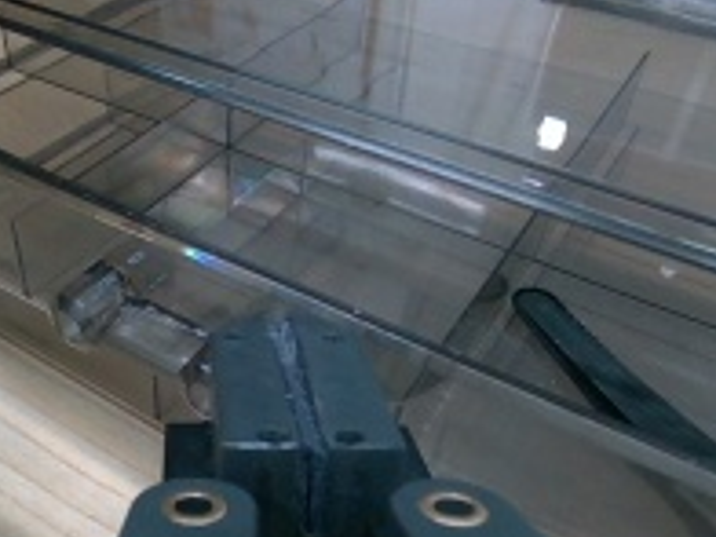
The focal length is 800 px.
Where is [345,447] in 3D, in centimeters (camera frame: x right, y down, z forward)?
(-0.1, 1.7, 7.7)

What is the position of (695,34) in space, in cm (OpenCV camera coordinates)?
(8.3, -5.8, 22.3)

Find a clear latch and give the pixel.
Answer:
(122, 315)

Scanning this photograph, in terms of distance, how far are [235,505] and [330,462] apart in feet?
0.04

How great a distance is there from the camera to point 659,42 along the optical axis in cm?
22.6

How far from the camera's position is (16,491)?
18.6cm

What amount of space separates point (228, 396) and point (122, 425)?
134 mm

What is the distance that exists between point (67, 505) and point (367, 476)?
0.443 ft

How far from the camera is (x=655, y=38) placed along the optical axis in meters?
0.23

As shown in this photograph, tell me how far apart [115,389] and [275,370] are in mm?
133

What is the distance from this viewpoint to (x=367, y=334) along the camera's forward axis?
4.03 inches

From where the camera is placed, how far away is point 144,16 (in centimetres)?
24.2

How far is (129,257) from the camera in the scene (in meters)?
0.13

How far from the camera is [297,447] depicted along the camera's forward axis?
77mm

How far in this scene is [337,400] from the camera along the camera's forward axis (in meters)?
0.08
